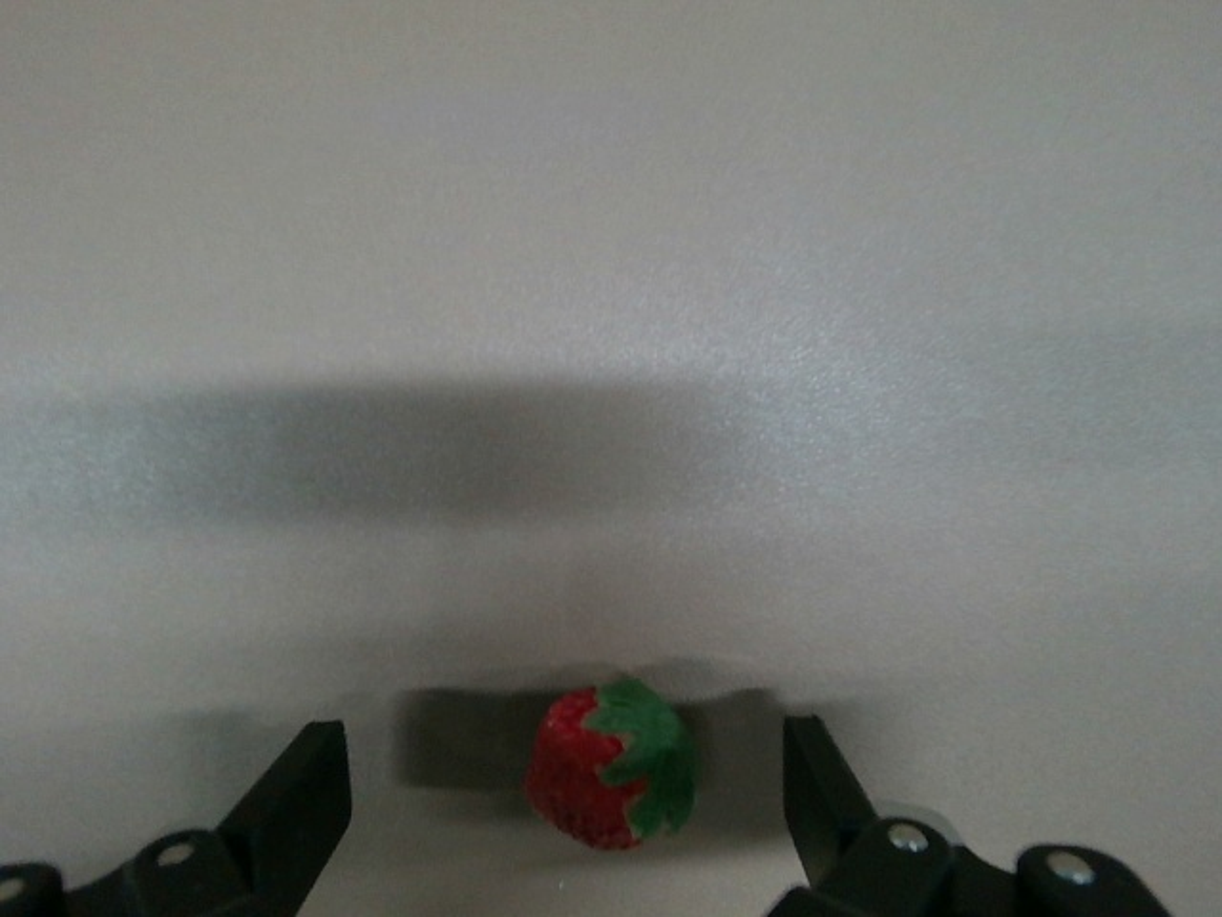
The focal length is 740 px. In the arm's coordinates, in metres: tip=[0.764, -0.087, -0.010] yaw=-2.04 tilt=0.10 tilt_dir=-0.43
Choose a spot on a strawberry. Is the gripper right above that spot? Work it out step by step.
Strawberry: at (613, 763)
Where the gripper would land: (567, 730)
Error right in the image ≈ 0.010 m
Error up in the image ≈ 0.002 m
Image right, in the arm's axes = (cos(yaw), sin(yaw)) = (cos(-2.04), sin(-2.04)) = (-0.452, -0.892)
Image up, in the arm's axes = (-sin(yaw), cos(yaw)) = (0.892, -0.452)
Move = error right * image right + error up * image up = 0.010 * (-0.452, -0.892) + 0.002 * (0.892, -0.452) = (-0.003, -0.010) m
Goal = tip + move = (0.764, -0.087) + (-0.003, -0.010) = (0.761, -0.097) m
Length of the move = sqrt((-0.003)^2 + (-0.010)^2) = 0.010 m
Lined up (within 0.02 m)? 0.010 < 0.02, so yes
